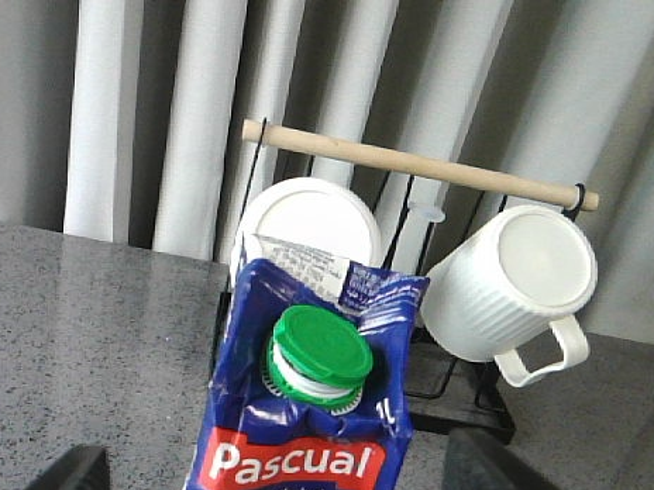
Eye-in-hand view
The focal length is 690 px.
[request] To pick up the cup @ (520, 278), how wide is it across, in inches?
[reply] I'd estimate 4.5 inches.
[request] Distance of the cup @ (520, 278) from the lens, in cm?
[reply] I'd estimate 41.8 centimetres.
